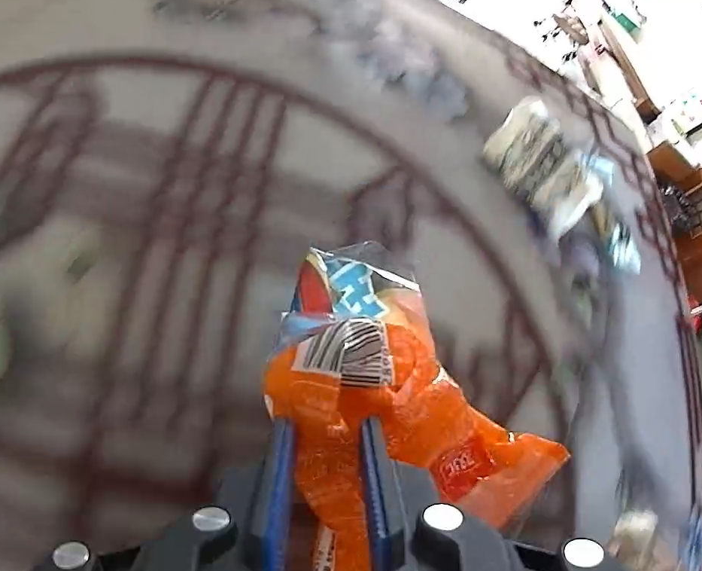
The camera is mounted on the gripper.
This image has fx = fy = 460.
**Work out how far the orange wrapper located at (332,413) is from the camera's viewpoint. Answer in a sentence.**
In camera coordinates, the orange wrapper located at (332,413) has a depth of 11.5 centimeters.

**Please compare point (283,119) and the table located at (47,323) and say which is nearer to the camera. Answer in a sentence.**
Weighing point (283,119) against the table located at (47,323) for camera distance, the nearer is the table located at (47,323).

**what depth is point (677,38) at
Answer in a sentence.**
Point (677,38) is at a depth of 231.9 centimeters.

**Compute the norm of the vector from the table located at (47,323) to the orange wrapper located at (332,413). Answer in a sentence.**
Taking depth into account, the table located at (47,323) and the orange wrapper located at (332,413) are 11.7 centimeters apart.

